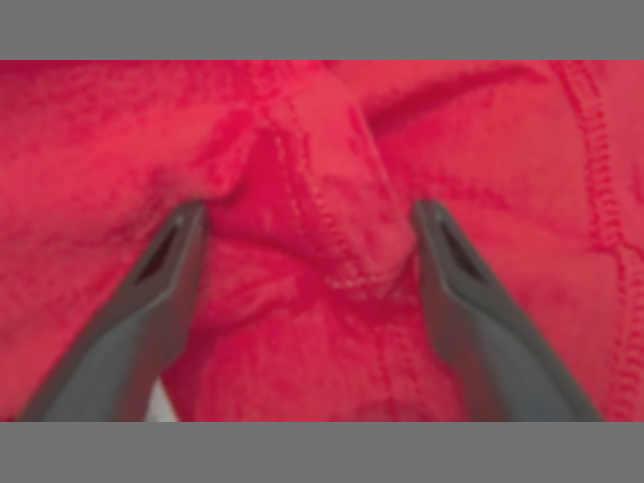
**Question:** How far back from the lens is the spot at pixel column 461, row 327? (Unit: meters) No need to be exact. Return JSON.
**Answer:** {"result_m": 0.08}

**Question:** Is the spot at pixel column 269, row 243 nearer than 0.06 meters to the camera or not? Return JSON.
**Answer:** {"result": false}

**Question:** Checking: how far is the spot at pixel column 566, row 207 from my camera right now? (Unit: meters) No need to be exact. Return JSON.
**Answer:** {"result_m": 0.11}

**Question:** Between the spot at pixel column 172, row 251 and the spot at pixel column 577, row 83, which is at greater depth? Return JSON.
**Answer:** {"result": "spot at pixel column 577, row 83"}

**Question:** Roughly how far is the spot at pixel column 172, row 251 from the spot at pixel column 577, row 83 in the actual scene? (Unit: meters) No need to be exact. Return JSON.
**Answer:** {"result_m": 0.10}

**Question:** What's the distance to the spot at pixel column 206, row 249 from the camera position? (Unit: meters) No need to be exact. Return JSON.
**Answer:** {"result_m": 0.11}

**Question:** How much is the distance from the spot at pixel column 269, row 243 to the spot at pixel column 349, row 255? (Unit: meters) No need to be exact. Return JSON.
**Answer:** {"result_m": 0.02}

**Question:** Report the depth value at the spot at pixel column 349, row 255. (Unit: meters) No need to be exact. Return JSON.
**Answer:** {"result_m": 0.10}

